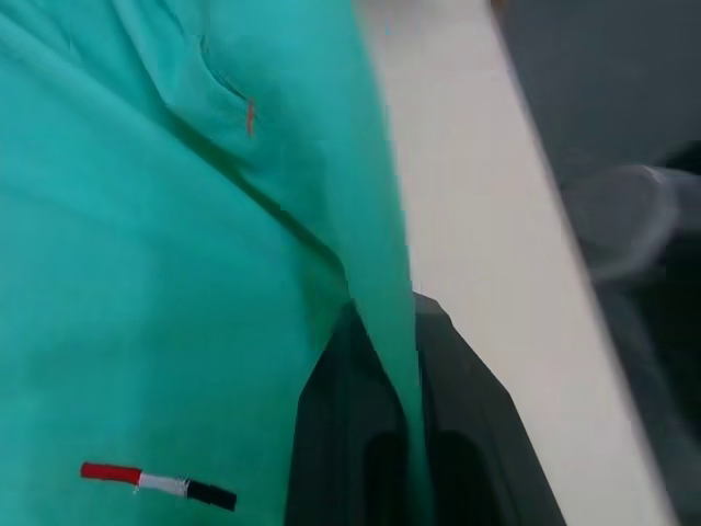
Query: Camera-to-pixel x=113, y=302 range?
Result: 9.9cm
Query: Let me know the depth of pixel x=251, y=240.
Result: 10.3cm
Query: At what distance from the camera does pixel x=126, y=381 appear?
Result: 9.3cm
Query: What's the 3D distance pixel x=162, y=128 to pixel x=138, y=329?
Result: 5.1cm
